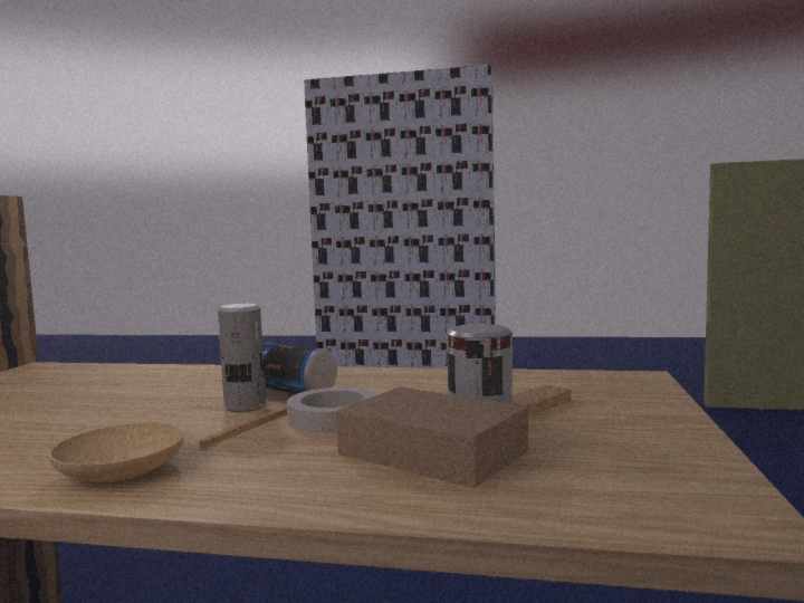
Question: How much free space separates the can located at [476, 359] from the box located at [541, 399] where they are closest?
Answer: roughly 1cm

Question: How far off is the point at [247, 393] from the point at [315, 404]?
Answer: roughly 9cm

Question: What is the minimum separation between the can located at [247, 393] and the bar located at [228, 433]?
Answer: roughly 4cm

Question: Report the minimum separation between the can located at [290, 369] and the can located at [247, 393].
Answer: roughly 3cm

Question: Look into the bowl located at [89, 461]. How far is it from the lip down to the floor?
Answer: roughly 3cm

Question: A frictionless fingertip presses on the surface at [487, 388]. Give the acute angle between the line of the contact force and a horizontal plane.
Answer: roughly 0°

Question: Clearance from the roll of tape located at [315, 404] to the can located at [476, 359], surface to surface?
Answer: roughly 9cm

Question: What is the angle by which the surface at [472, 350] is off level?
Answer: roughly 90°

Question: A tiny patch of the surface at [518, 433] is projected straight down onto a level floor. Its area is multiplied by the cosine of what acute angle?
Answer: roughly 90°

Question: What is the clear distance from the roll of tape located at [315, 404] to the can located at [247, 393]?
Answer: roughly 5cm

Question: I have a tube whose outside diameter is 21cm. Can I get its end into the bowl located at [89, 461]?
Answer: no

